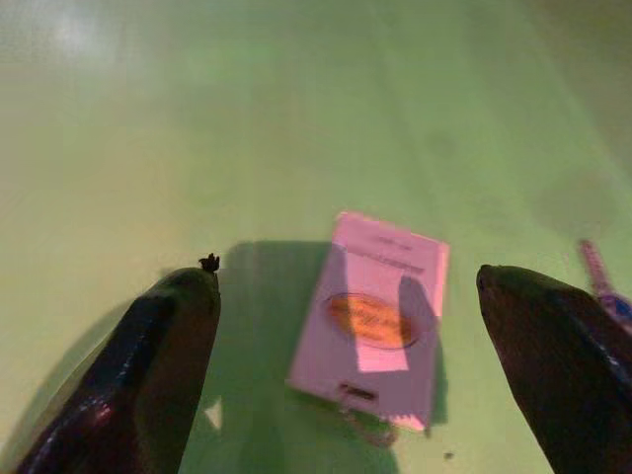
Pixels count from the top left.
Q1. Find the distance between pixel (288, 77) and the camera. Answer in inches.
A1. about 8.2 inches

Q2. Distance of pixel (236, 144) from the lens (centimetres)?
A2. about 18.1 centimetres

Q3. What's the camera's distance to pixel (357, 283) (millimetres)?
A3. about 152 millimetres

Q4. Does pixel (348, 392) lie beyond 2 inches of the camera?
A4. yes

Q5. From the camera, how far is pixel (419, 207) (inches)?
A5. about 7.1 inches

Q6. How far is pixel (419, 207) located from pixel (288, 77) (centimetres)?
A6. about 9.6 centimetres

